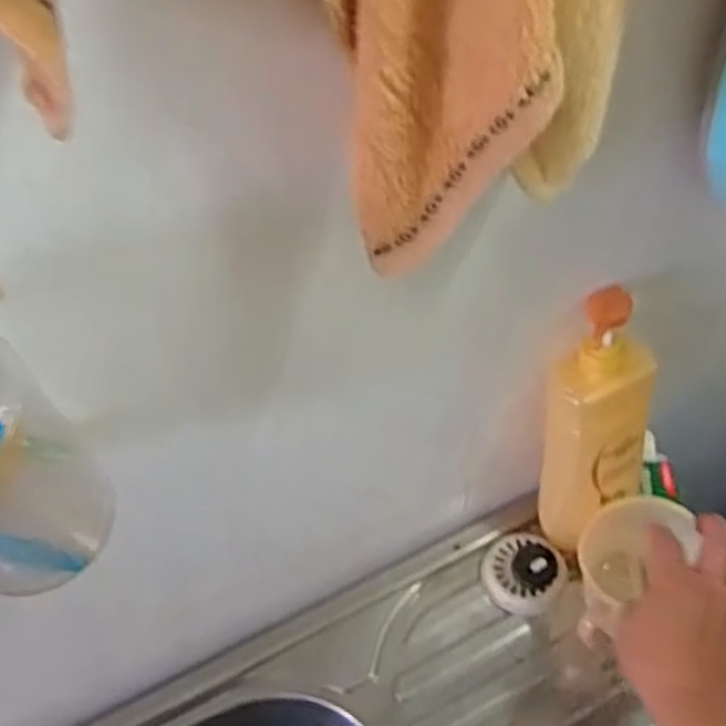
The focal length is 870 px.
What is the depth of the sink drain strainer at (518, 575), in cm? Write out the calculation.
Opposite edges: (479, 574), (567, 574)
Real size: about 7.6 cm
Apparent size = 567 - 479 = 88 px
Depth = focal length * real size / apparent size = 870 * 7.6 / 88 = 75.1 cm
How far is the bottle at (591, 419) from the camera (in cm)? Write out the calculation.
Opposite edges: (608, 286), (572, 557)
Real size: about 21.5 cm
Apparent size = sqrt((608 - 572)^2 + (557 - 286)^2) = 273 px
Depth = focal length * real size / apparent size = 870 * 21.5 / 273 = 68.5 cm
